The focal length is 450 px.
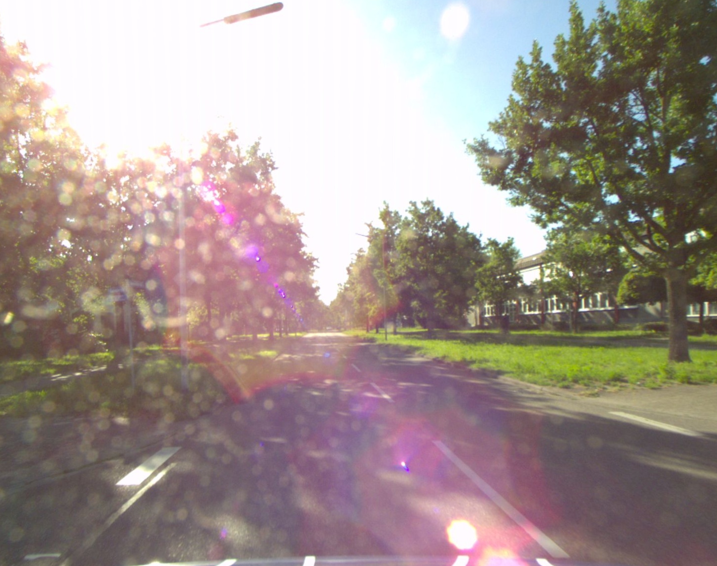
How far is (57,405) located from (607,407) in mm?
11296

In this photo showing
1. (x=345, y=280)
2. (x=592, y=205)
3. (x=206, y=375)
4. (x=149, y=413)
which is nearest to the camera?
(x=149, y=413)

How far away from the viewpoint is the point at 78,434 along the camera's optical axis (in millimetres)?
6836

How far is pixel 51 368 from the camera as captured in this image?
16.7 metres

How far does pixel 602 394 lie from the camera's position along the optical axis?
10083mm

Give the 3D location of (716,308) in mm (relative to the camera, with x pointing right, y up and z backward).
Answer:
(23408, -1882, -32766)

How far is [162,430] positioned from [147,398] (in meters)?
2.41

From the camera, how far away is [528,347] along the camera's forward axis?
2336cm

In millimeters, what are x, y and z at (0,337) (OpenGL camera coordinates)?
(-20945, -3117, -24026)

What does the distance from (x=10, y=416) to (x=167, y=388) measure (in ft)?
12.3

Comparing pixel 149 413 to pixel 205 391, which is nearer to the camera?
pixel 149 413

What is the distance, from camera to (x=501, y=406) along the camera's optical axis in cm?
921

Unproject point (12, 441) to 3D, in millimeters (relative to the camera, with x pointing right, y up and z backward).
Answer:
(-5420, -2454, -6287)

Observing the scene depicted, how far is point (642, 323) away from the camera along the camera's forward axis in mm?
38916

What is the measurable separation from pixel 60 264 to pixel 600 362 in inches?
1165

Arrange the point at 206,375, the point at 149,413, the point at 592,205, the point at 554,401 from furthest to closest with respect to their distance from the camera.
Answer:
1. the point at 206,375
2. the point at 592,205
3. the point at 554,401
4. the point at 149,413

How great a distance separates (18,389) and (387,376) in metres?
11.1

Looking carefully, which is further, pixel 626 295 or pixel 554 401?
pixel 626 295

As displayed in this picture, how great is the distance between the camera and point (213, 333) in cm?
5105

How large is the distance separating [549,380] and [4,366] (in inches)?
844

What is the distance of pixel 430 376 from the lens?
46.5 feet

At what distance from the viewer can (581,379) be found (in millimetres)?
11559

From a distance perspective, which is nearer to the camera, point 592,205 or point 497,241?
point 592,205
